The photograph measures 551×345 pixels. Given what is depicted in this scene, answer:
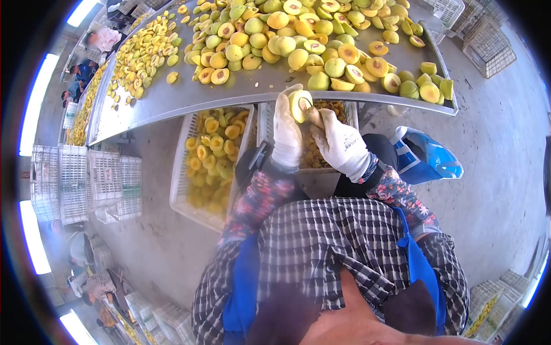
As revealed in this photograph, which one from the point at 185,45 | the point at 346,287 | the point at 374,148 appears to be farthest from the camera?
the point at 185,45

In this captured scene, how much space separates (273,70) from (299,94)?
0.250 meters

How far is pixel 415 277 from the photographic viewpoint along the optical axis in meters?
0.153

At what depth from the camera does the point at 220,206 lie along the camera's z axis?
0.755m

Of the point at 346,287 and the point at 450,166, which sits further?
the point at 450,166

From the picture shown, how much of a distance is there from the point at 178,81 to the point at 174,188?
48.3 cm

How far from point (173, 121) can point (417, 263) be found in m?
1.471

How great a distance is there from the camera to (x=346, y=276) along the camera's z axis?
0.638 ft

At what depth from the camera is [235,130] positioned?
66.5 cm

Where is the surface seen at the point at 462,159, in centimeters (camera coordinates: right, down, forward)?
(97.7, -9.6, 63.7)

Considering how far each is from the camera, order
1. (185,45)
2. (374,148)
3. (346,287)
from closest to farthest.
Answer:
1. (346,287)
2. (374,148)
3. (185,45)

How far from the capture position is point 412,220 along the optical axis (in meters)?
0.293

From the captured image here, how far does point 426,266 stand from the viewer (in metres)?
0.164

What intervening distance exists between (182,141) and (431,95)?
92.7cm

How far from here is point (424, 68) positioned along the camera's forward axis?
338mm

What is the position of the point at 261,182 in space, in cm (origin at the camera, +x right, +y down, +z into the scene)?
(-5.7, 1.3, 33.5)

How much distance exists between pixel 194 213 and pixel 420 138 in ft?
3.426

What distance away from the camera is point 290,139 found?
0.974 feet

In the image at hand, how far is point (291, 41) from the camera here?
36.0 cm

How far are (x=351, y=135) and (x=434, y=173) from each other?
0.434 meters

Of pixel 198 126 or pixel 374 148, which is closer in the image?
pixel 374 148

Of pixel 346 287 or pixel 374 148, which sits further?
pixel 374 148

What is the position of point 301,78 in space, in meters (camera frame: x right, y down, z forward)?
(0.030, -0.266, 0.431)
